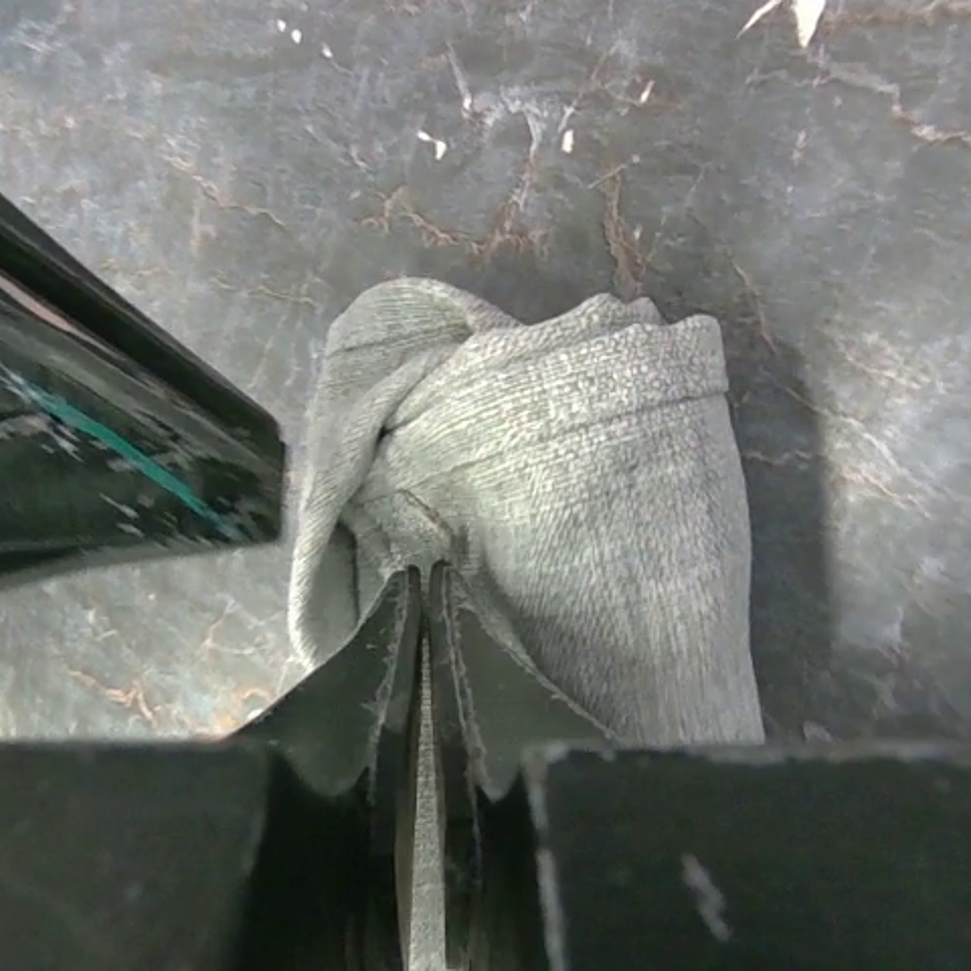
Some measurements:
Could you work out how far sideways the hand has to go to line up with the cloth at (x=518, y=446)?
0.5 inches right.

